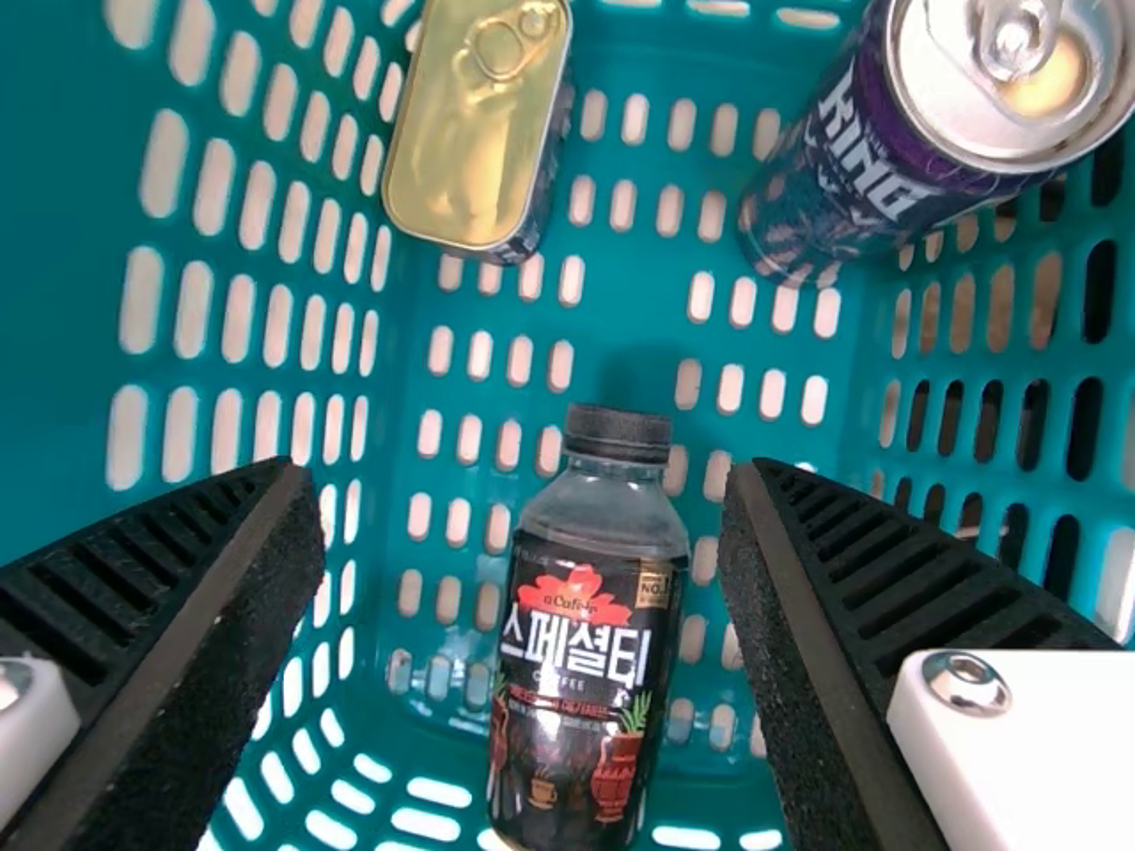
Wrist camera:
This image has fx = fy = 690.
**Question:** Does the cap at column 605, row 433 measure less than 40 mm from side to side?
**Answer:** yes

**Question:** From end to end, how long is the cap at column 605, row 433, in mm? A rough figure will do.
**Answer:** 39 mm

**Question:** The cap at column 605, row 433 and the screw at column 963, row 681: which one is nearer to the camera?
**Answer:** the screw

